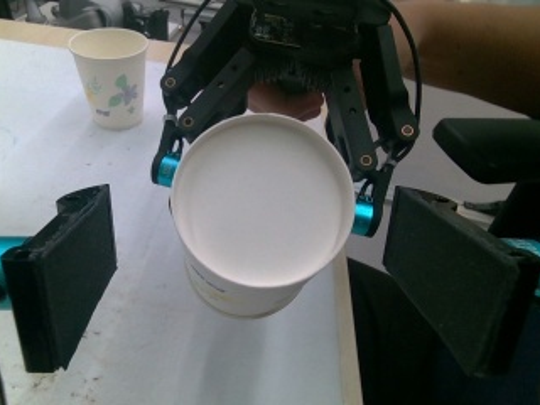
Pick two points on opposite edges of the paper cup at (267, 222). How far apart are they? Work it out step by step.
Actual span ≈ 6.2 cm
Edge pixels: (191, 146), (316, 271)
Span in pixels = √((316 − 191)² + (271 − 146)²) = 177 px
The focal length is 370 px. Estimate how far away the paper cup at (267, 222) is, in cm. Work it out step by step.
Depth = focal length × actual span / span in pixels = 370 × 6.2 / 177 = 13.0 cm
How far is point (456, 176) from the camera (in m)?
1.29
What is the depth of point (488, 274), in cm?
6.9
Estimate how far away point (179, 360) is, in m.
0.22
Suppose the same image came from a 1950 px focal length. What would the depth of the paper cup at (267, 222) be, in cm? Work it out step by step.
Depth = focal length × actual span / span in pixels = 1950 × 6.2 / 177 = 68.3 cm
